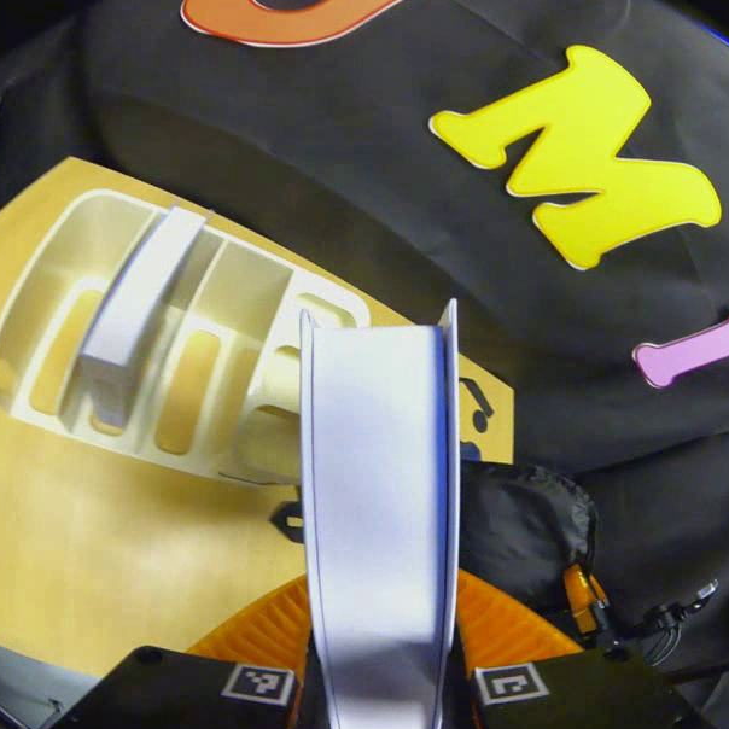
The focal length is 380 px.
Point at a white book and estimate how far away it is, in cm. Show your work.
Pixel: (380, 502)
Edges: (303, 532), (458, 531)
Size in the image = √((458 − 303)² + (532 − 531)²) = 155 px
Real size ≈ 4.1 cm
Distance from the camera = focal length × real size / size in the image = 380 × 4.1 / 155 = 10.1 cm
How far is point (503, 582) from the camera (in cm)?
43.8
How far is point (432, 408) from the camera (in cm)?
9.8
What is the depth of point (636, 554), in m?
0.853
